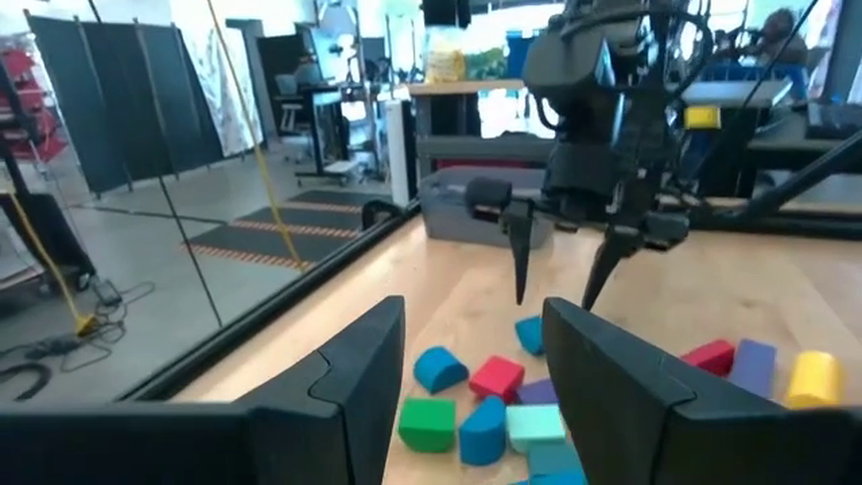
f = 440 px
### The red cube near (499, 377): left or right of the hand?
right

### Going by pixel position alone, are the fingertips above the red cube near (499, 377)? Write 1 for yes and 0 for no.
1

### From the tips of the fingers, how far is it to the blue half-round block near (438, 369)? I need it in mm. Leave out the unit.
253

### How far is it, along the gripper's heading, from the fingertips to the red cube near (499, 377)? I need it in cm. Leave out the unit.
18.2

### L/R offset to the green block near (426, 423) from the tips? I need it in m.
0.016 to the left

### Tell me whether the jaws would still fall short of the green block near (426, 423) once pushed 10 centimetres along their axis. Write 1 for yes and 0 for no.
1

